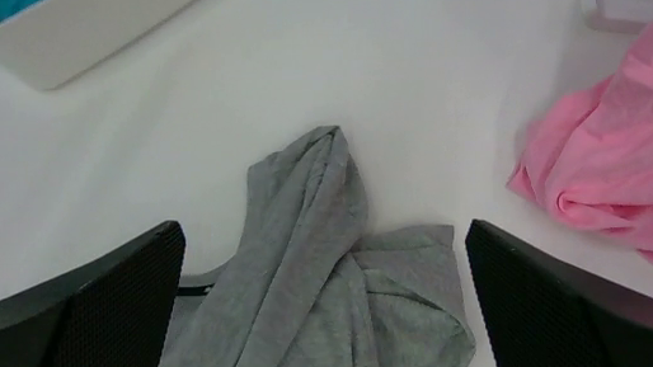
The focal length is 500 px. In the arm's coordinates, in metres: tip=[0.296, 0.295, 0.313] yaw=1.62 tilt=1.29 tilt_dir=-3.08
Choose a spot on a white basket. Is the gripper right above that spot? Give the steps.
White basket: pixel (61, 34)
Going straight down, the gripper lands at: (344, 324)
Gap right in the image ≈ -0.262 m
Gap up in the image ≈ 0.263 m
Image right, in the arm's axes = (cos(yaw), sin(yaw)) = (cos(1.62), sin(1.62)) = (-0.049, 0.999)
Image up, in the arm's axes = (-sin(yaw), cos(yaw)) = (-0.999, -0.049)
Move = gap right × image right + gap up × image up = -0.262 × (-0.049, 0.999) + 0.263 × (-0.999, -0.049) = (-0.250, -0.275) m
Goal = tip + move = (0.296, 0.295) + (-0.250, -0.275) = (0.046, 0.020) m
Length of the move = √((-0.250)² + (-0.275)²) = 0.372 m
Lined up (within 0.02 m)? 0.372 ≥ 0.02, so no
